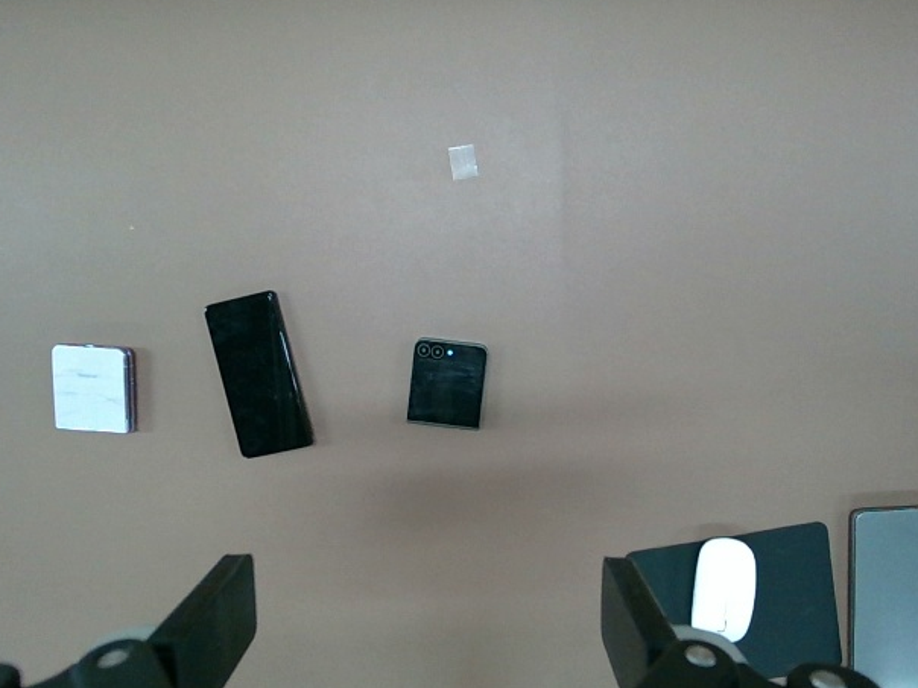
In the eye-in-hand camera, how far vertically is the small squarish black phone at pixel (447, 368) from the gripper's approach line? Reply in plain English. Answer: Offset is 0.6 cm up.
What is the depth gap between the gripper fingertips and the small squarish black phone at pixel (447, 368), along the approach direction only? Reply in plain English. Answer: 41.5 cm or so.
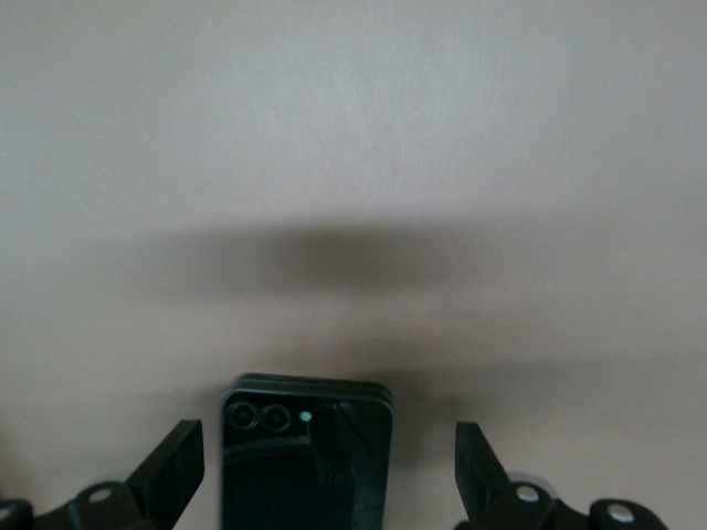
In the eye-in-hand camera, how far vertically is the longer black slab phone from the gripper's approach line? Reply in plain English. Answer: Offset is 0.5 cm down.
